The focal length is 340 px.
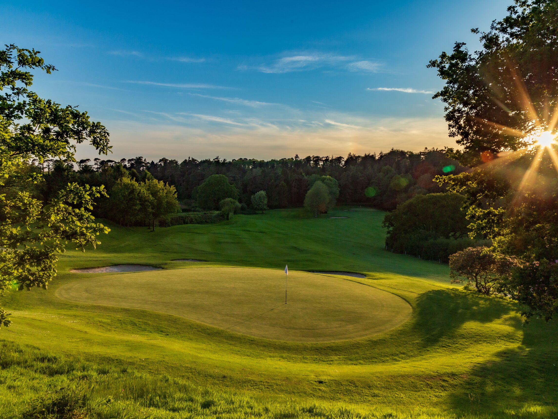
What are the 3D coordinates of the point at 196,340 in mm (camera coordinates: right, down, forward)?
(-2863, 4518, 11860)

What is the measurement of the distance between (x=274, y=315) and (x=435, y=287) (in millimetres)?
13227

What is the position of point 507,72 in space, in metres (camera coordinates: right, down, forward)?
(6.92, -4.15, 10.32)

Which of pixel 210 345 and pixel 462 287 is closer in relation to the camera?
pixel 210 345

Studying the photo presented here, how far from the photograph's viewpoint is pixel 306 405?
24.2ft

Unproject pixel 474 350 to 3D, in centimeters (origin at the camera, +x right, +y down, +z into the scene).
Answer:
(679, 492, 1187)

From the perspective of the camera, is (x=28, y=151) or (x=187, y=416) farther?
(x=28, y=151)

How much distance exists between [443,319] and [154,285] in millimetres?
14345

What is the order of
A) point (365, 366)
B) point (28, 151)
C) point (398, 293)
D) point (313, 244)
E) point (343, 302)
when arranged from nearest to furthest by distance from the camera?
point (28, 151) < point (365, 366) < point (343, 302) < point (398, 293) < point (313, 244)

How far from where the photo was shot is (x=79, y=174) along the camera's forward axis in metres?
59.2

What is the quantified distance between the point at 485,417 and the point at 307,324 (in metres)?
6.89

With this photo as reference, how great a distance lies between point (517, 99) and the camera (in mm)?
10276

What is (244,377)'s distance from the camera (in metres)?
8.74

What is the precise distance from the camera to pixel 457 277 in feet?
116

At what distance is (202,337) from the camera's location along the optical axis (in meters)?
12.1

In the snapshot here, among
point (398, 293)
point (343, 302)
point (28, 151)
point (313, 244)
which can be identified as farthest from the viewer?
point (313, 244)

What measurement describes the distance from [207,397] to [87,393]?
239 cm

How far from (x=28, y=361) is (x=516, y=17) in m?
17.9

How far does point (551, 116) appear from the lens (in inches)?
364

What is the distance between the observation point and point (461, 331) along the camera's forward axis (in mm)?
13716

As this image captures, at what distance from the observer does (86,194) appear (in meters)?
9.35

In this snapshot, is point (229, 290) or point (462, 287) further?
point (462, 287)

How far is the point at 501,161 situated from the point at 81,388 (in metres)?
12.9
